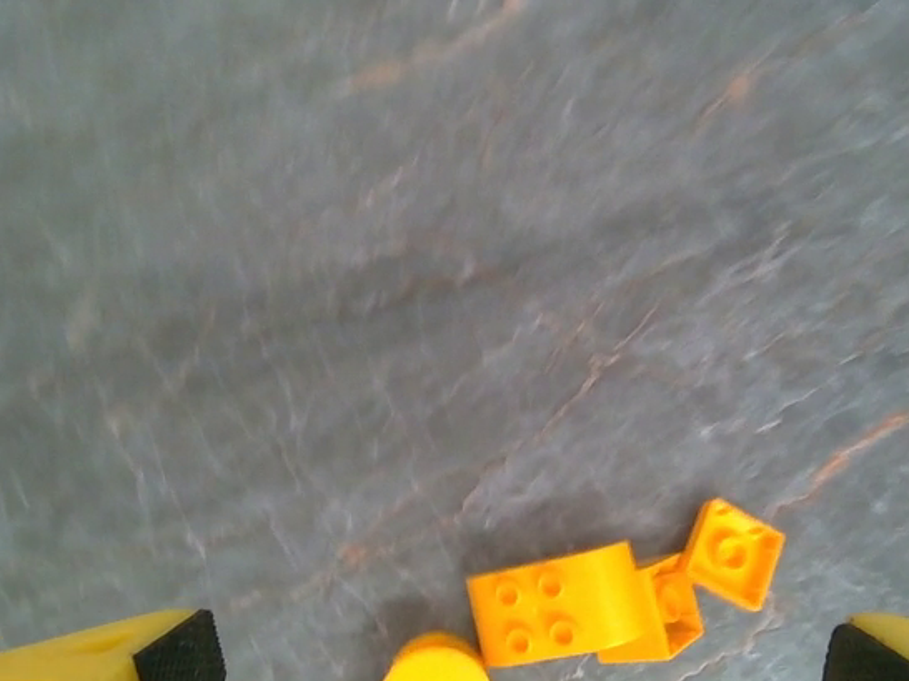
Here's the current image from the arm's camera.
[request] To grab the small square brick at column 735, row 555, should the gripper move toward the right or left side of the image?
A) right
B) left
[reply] A)
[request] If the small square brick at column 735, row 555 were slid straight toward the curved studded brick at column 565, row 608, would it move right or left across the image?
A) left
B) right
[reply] A)
